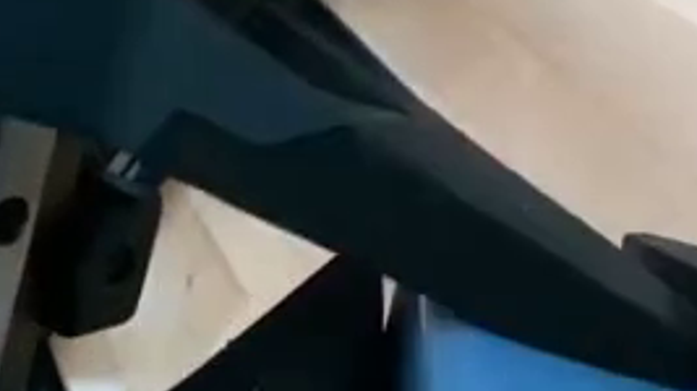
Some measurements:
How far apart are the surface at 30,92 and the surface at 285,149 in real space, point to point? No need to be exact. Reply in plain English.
I'd say 31 mm.

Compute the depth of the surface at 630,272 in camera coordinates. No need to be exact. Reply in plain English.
The camera is 79 mm from the surface at 630,272.

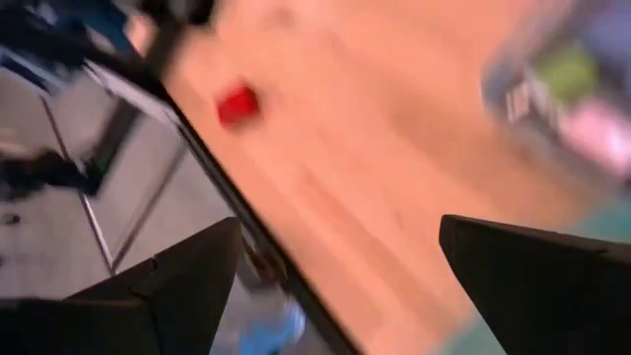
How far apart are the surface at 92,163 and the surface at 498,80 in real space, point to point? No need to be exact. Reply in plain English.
I'd say 717 mm.

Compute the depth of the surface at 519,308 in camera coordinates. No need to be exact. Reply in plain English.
The camera is 73 mm from the surface at 519,308.

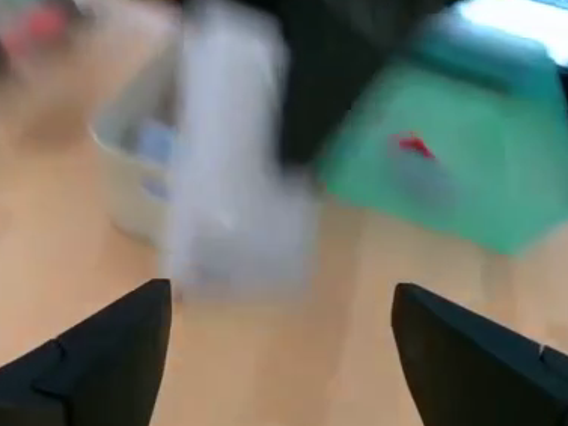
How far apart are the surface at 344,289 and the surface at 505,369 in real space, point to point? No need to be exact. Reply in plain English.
I'd say 275 mm.

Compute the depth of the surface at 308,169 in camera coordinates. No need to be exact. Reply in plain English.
The camera is 119 mm from the surface at 308,169.

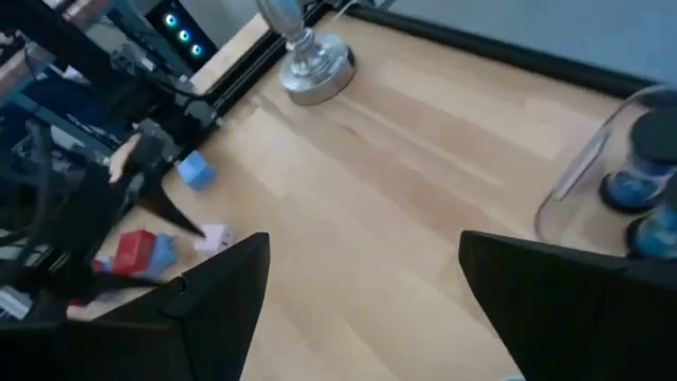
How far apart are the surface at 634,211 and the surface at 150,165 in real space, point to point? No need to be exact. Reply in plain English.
I'd say 455 mm.

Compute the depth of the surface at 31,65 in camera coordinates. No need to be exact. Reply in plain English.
The camera is 1427 mm from the surface at 31,65.

